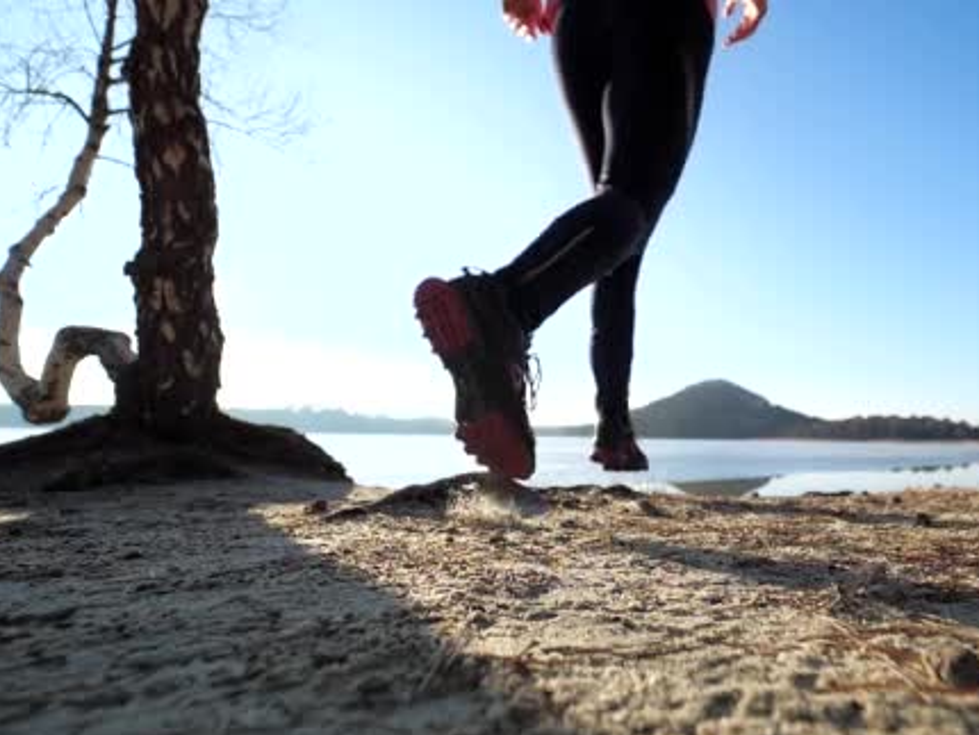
The red and black sneaker at 481,367 is roughly 98 mm across.
The shoe sole at 461,362 is at a depth of 1081 mm.
At full length, the red and black sneaker at 481,367 measures close to 257 mm.
The picture puts the red and black sneaker at 481,367 at a depth of 1079 mm.
Going straight from the red and black sneaker at 481,367 to the shoe sole at 461,362 covers 27 mm.
Measured along its longest side, the shoe sole at 461,362 is about 268 mm.
